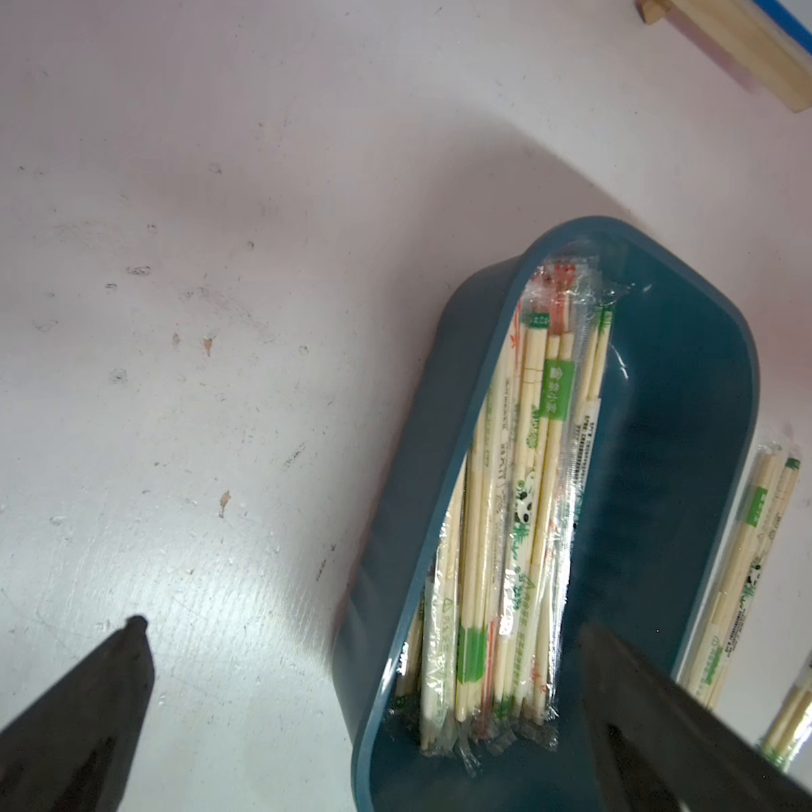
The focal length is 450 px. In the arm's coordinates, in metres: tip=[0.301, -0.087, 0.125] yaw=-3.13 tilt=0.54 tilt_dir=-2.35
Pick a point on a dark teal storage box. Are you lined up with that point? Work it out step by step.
Dark teal storage box: pixel (679, 396)
Going straight down, the gripper lands at: (258, 499)
Error right in the picture ≈ 0.225 m
Error up in the picture ≈ 0.036 m
Picture right, in the arm's axes = (cos(yaw), sin(yaw)) = (cos(-3.13), sin(-3.13)) = (-1.000, -0.012)
Picture up, in the arm's axes = (-sin(yaw), cos(yaw)) = (0.012, -1.000)
Move = error right * picture right + error up * picture up = 0.225 * (-1.000, -0.012) + 0.036 * (0.012, -1.000) = (-0.225, -0.039) m
Goal = tip + move = (0.301, -0.087) + (-0.225, -0.039) = (0.076, -0.126) m
Distance to move = sqrt((-0.225)^2 + (-0.039)^2) = 0.228 m
Lined up (within 0.02 m)? 0.228 >= 0.02, so no
